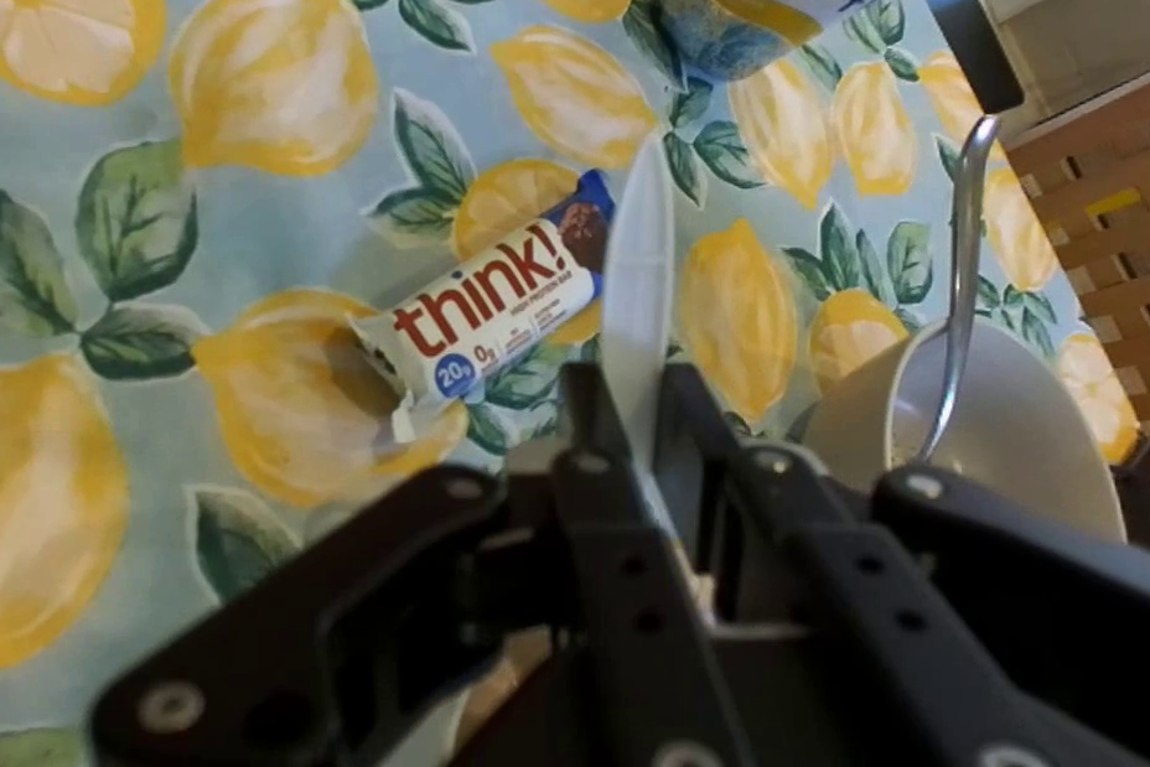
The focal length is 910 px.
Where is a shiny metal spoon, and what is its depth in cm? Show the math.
Position in the image: (980, 139)
Edge pixels: (937, 445), (982, 116)
Span in the image = sqrt((982 - 937)^2 + (445 - 116)^2) = 332 px
Actual span: about 12.9 cm
Distance from the camera = focal length * actual span / span in the image = 910 * 12.9 / 332 = 35.4 cm
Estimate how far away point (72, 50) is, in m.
0.275
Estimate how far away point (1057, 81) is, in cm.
229.4
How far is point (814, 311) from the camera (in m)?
0.412
